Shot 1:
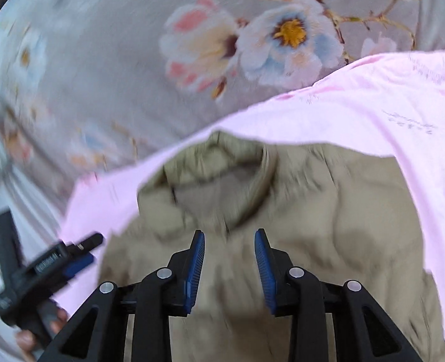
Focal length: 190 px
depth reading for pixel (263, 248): 9.5 centimeters
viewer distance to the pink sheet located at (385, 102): 22.0 centimeters
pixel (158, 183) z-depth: 32.4 centimeters
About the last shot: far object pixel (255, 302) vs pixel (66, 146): Pixel (66, 146)
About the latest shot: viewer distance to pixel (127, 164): 57.0 centimeters
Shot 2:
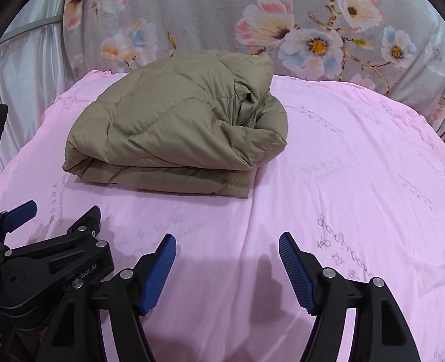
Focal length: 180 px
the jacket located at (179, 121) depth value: 13.3 centimeters
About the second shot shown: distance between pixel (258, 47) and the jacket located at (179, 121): 50.3 centimeters
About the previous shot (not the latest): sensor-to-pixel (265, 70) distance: 33.9 centimeters
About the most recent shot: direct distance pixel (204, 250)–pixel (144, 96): 14.8 centimeters
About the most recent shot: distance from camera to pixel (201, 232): 14.4 centimeters
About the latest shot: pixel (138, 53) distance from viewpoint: 49.4 centimeters
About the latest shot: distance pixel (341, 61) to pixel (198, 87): 56.1 centimeters
